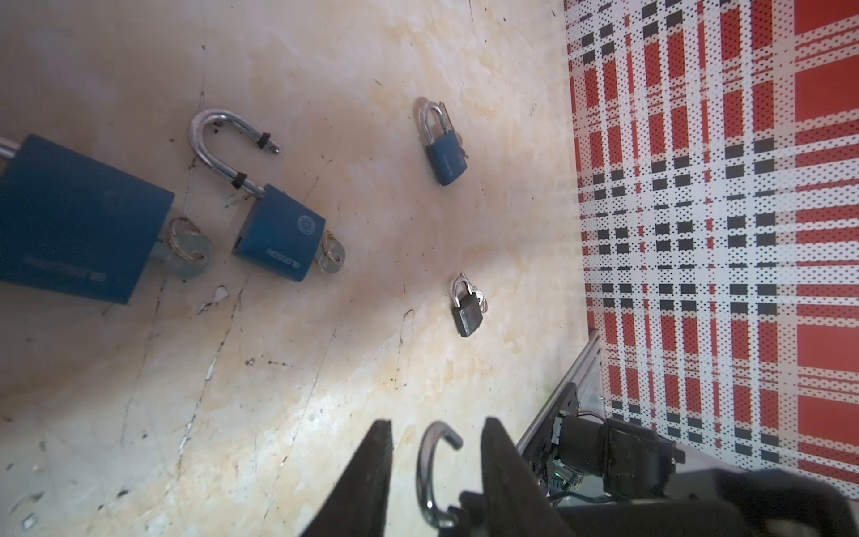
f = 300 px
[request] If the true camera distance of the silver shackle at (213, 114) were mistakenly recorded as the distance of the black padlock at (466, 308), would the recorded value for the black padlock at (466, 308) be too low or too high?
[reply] too low
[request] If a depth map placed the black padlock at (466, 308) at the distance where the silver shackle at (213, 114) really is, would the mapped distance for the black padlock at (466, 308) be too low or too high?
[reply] too low
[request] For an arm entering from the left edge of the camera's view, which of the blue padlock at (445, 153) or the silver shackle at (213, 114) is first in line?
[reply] the silver shackle
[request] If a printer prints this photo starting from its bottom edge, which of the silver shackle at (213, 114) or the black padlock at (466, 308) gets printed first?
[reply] the black padlock
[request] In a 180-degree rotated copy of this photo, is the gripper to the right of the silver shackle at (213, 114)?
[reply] no
